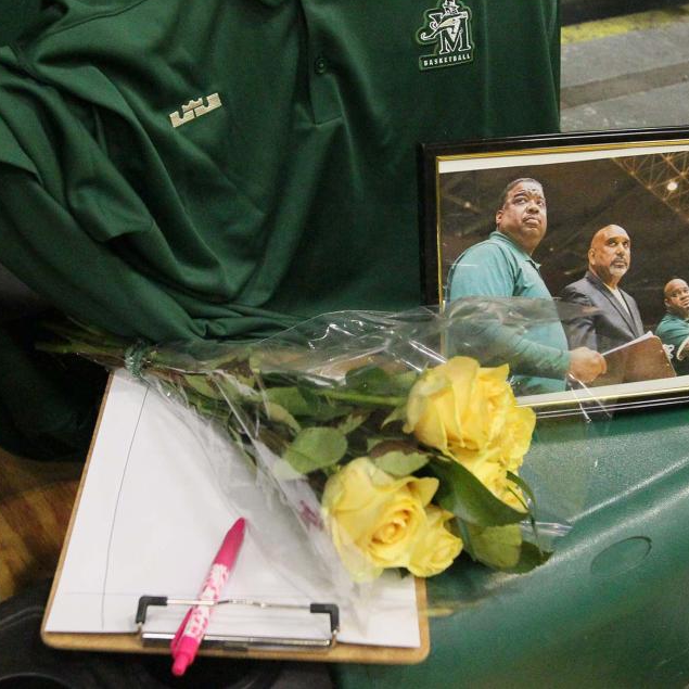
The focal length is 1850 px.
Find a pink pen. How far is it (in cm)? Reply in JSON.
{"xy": [209, 594], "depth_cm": 114.0}
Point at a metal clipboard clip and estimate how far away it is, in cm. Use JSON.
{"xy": [241, 638], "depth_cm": 111.8}
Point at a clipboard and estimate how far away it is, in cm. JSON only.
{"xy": [118, 589], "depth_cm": 115.5}
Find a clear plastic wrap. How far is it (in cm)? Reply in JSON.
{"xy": [380, 442], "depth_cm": 117.2}
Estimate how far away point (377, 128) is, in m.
1.49
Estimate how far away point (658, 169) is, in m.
1.41
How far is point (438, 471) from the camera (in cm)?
116.0
